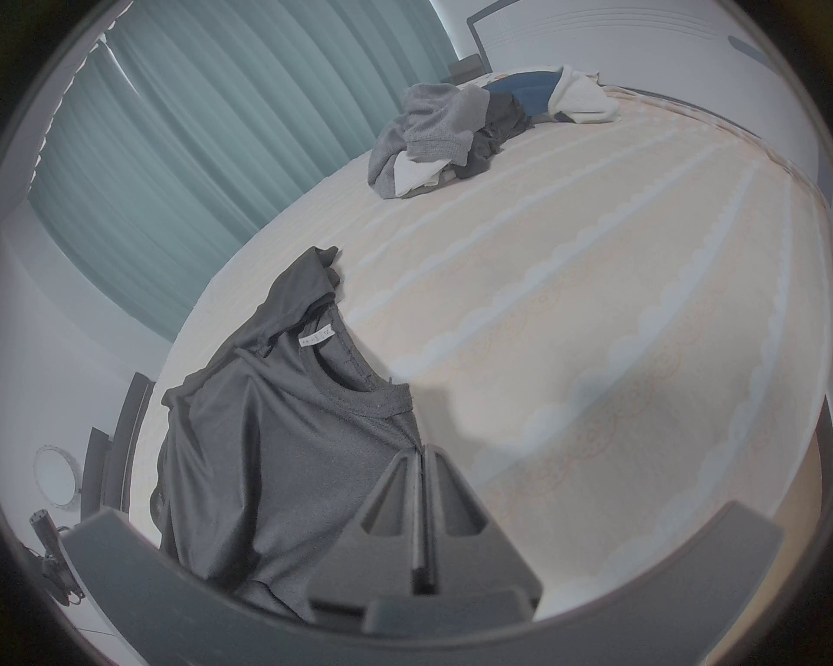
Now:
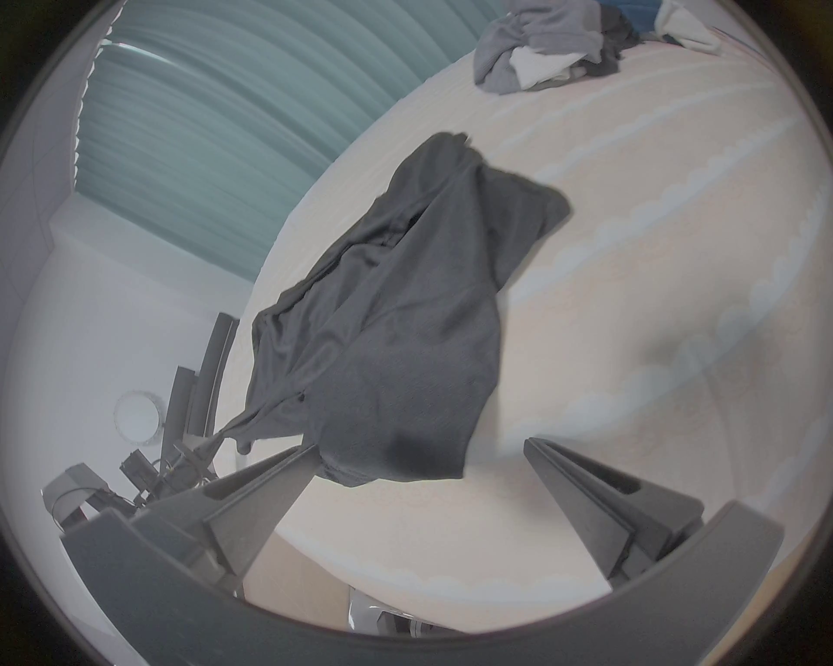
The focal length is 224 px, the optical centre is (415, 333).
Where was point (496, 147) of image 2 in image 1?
[354, 265]
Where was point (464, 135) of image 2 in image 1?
[335, 249]
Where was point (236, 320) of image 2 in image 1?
[151, 383]
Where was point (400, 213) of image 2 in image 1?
[264, 330]
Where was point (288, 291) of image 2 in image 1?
[192, 376]
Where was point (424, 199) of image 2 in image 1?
[284, 321]
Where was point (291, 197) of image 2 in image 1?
[217, 259]
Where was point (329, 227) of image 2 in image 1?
[233, 314]
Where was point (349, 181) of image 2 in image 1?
[259, 265]
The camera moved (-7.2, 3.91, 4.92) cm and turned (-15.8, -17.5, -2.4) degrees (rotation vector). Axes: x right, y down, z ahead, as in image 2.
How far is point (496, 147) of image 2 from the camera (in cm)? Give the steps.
Same point in image 1: (354, 265)
Lens distortion: too large to triangulate
Depth by eye: about 17.2 cm
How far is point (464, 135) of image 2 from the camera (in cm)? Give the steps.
Same point in image 1: (335, 249)
Lens distortion: too large to triangulate
Depth by eye: about 19.8 cm
